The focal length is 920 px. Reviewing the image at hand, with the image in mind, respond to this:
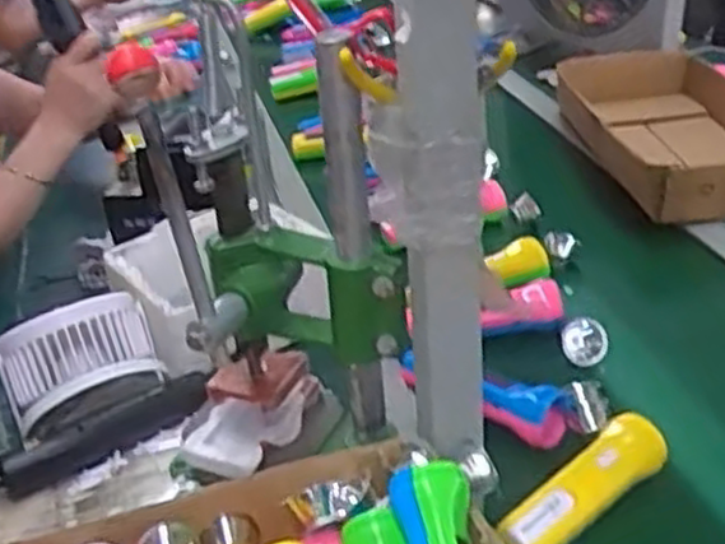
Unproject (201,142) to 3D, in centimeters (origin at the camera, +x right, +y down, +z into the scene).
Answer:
(-11.7, -9.6, 67.0)

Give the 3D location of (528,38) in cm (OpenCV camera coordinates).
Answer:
(30.6, -43.0, 166.1)

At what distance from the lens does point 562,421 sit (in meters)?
0.810

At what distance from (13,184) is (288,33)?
93.8 centimetres

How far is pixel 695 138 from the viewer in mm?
1335

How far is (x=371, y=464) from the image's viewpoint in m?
0.684

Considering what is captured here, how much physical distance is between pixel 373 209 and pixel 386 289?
0.059 metres

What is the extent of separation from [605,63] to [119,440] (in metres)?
0.977

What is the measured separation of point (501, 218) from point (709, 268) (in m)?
0.249

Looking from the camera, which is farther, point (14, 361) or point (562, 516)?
point (14, 361)

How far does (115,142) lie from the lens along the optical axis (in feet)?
3.675

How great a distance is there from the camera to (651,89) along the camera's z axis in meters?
1.432

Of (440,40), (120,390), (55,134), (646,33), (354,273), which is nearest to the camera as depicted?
(440,40)

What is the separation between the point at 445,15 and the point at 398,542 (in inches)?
13.38

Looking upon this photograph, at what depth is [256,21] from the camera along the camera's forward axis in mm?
1941

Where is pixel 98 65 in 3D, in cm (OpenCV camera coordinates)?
(-30.6, -24.0, 105.3)

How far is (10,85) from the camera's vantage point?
1355 mm

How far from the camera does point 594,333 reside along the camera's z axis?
890 millimetres

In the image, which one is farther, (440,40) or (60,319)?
(60,319)

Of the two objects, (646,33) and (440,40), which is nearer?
(440,40)

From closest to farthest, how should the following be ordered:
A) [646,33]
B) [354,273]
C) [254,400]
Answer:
1. [354,273]
2. [254,400]
3. [646,33]

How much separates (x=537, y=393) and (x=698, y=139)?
700mm

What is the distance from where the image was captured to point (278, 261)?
28.65 inches
